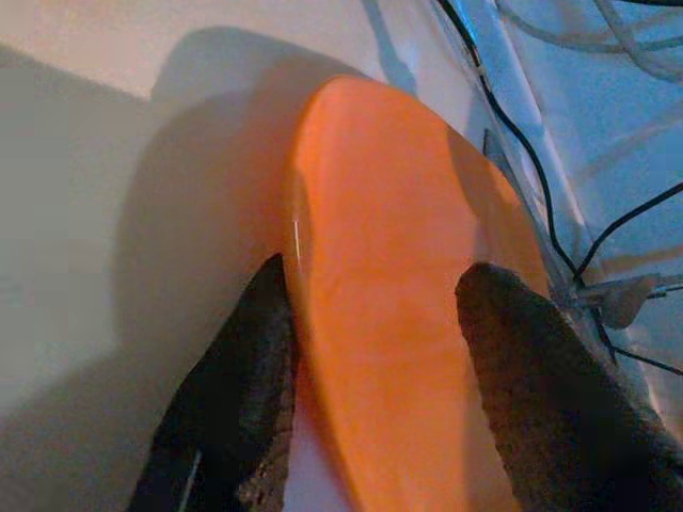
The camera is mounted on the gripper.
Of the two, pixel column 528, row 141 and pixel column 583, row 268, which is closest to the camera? pixel column 528, row 141
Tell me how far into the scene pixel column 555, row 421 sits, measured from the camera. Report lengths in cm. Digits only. 6.5
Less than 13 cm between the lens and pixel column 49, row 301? yes
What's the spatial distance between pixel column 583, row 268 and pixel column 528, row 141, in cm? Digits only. 17.2
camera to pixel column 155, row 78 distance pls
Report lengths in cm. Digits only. 9.9
